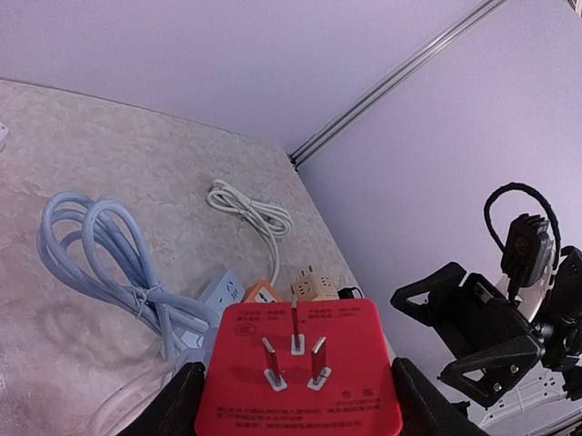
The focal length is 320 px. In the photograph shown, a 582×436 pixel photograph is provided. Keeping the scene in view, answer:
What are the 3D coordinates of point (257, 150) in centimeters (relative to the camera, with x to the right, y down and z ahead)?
(-8.5, -17.0, 78.1)

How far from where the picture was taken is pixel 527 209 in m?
0.60

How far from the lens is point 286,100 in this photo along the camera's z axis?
721mm

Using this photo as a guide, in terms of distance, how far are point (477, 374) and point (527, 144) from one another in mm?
641

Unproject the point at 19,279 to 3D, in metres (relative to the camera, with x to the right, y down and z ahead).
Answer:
(-0.274, 0.061, 0.237)

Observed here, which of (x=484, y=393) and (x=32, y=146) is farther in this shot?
(x=32, y=146)

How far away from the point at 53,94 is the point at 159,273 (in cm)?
33.5

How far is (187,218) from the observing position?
0.48 metres

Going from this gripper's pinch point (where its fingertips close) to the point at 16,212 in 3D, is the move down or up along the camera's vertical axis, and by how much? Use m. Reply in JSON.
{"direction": "up", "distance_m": 0.058}

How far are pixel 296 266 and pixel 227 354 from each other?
0.53 m

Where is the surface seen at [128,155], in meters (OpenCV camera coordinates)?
(-0.254, -0.098, 0.449)

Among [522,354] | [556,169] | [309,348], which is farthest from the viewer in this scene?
[556,169]

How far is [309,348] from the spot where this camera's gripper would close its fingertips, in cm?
1.1

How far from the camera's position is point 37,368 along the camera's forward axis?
208 mm

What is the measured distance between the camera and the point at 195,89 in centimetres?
56.4

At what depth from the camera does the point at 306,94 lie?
72.8cm

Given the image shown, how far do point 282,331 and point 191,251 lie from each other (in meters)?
0.37

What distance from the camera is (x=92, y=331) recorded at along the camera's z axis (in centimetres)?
27.4

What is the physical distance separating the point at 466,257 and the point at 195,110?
2.270 ft

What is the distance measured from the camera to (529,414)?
1.772ft

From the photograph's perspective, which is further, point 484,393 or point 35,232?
point 35,232

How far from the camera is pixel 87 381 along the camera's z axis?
0.24 meters

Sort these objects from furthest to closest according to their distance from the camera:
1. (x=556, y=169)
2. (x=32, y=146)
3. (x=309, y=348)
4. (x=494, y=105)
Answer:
(x=494, y=105), (x=556, y=169), (x=32, y=146), (x=309, y=348)

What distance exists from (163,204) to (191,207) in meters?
0.05

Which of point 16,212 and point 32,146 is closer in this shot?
point 16,212

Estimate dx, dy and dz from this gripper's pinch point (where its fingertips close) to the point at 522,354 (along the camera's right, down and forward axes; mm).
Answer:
(162, 46, 79)

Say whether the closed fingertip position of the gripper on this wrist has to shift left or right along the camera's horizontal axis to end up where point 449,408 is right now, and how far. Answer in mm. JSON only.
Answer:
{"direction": "right", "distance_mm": 36}
